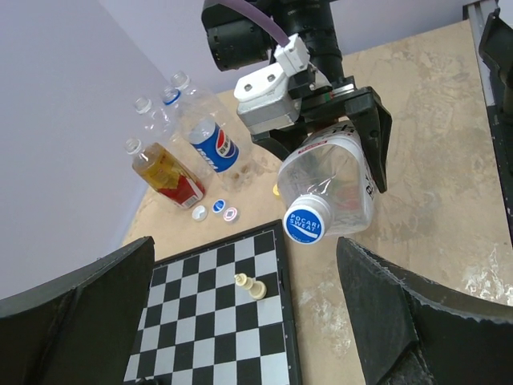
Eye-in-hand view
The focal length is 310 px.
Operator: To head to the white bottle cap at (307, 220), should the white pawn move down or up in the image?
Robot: up
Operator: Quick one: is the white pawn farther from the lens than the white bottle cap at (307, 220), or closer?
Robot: farther
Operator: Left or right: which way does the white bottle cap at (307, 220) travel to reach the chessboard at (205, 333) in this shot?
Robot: left
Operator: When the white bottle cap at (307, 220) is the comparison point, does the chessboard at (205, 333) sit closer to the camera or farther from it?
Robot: farther
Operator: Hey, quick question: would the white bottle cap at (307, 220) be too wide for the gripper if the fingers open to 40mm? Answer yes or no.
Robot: no
